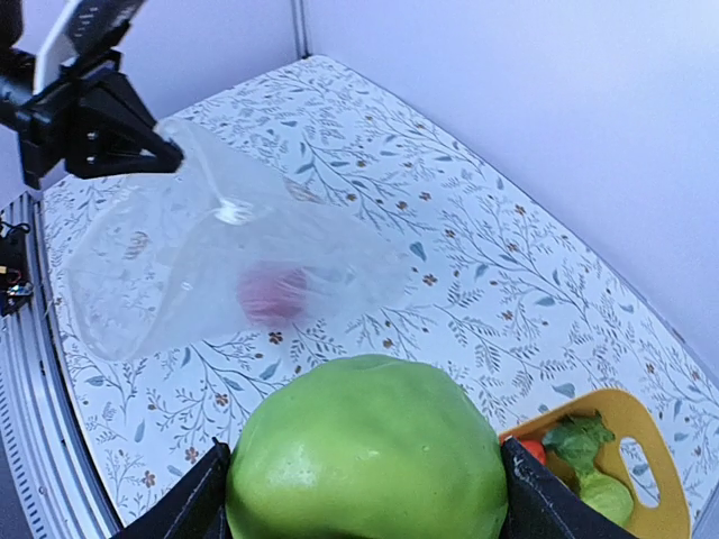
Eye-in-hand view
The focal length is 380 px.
Is the spot at pixel (321, 250) or is the spot at pixel (154, 165) the farther one from the camera? -> The spot at pixel (321, 250).
Need depth of the spot at pixel (420, 111) from the camera. (Unit: centimetres) -> 67.0 centimetres.
From where this photo was taken, how far away is the spot at pixel (266, 78) in centimetres? -> 75.5 centimetres.
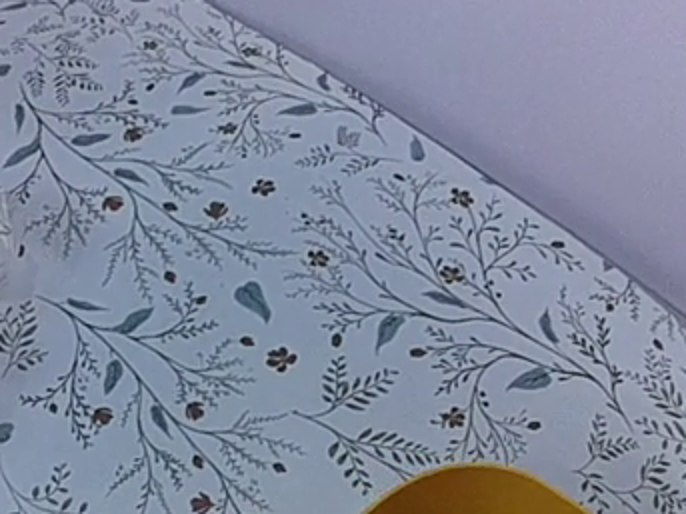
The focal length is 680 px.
Is the spot at pixel (197, 121) or is the spot at pixel (161, 357) the farther one from the camera? -> The spot at pixel (197, 121).
Need depth of the spot at pixel (241, 445) from the camera. (Unit: centimetres) -> 36.1 centimetres.
From where this photo was taken, how far away is the spot at pixel (431, 429) in centimetres? -> 38.1 centimetres.
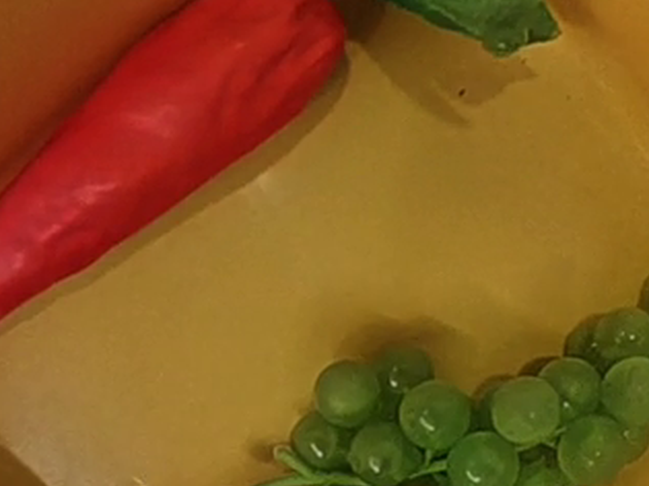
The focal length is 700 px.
Need depth of the spot at pixel (215, 340) from the camera. (Unit: centimetres) -> 20.6 centimetres.
From where this photo was taken, how far away is the spot at pixel (518, 97) in centimetres? -> 21.0 centimetres.
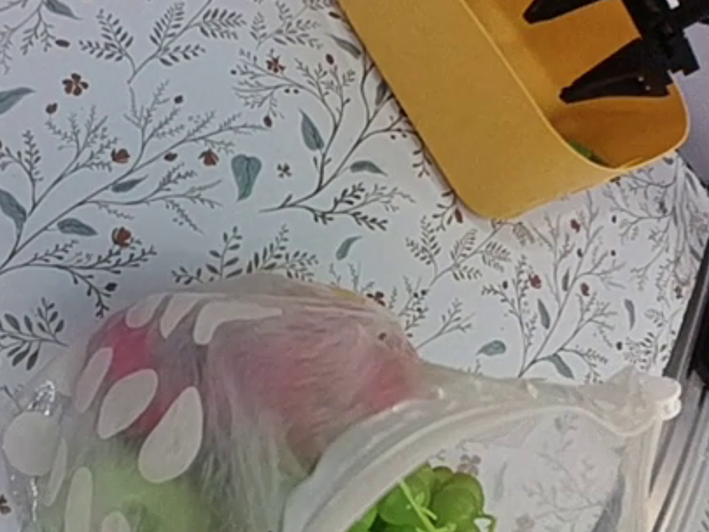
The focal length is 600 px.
Need depth of the spot at pixel (475, 324) from the camera. (Unit: centimetres) -> 40.5 centimetres.
From where this photo was taken, how far away is the spot at pixel (573, 119) in centimetres? -> 51.2 centimetres.
